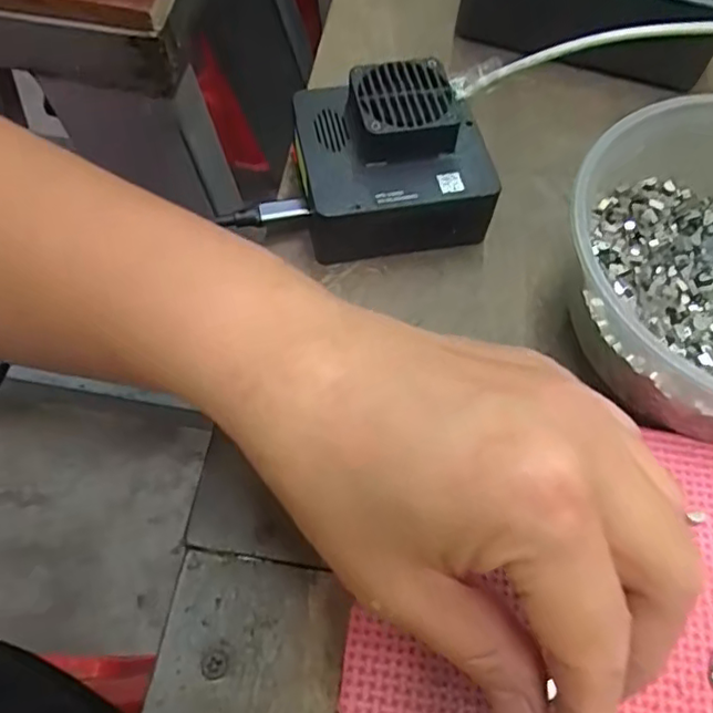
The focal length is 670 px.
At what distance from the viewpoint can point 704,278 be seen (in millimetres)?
278

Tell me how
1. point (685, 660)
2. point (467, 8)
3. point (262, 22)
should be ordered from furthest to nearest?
point (262, 22) > point (467, 8) > point (685, 660)

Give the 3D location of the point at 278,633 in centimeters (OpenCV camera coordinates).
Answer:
(-2.6, 9.1, 22.1)

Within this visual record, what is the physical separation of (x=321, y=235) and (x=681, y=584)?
8.08 inches

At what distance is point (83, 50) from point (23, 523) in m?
0.697

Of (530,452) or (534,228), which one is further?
(534,228)

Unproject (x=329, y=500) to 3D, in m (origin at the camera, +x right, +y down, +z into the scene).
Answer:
(-0.006, 0.033, 0.153)

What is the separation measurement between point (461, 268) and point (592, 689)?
185mm

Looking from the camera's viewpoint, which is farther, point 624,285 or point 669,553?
point 624,285

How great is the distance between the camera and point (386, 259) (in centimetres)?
29.5

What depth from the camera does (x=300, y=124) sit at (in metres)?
0.286

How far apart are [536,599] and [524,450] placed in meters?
0.032

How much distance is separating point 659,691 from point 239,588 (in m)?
0.136

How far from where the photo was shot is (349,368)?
0.159 metres

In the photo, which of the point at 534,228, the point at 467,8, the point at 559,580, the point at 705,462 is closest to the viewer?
the point at 559,580

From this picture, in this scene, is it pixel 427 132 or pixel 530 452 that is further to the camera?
pixel 427 132

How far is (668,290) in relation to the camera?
0.272m

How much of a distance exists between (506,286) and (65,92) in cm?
38.3

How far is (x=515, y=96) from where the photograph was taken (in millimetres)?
343

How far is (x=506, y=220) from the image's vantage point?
1.015 feet

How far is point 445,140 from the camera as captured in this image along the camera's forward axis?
278mm

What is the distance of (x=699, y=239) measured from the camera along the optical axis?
28.1 cm

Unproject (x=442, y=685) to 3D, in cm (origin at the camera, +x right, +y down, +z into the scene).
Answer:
(2.6, 9.9, 20.2)
